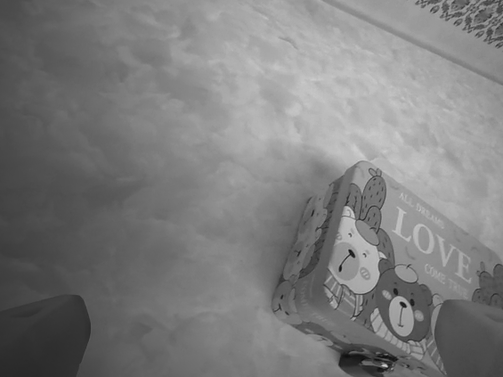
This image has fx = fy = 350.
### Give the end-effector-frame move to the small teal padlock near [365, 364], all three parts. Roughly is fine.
8 centimeters to the right, 16 centimeters down and 11 centimeters forward, gripper frame.

